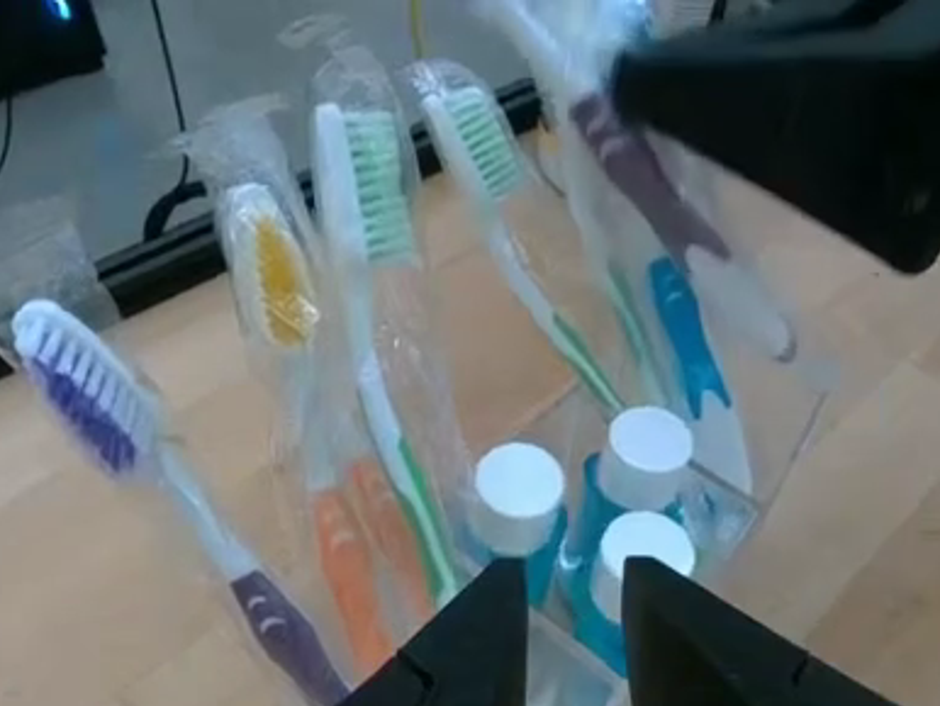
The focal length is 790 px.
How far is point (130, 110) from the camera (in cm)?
199.6
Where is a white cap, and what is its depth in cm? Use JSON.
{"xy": [519, 478], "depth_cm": 20.1}
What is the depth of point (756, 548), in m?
0.301
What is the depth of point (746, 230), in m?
0.425
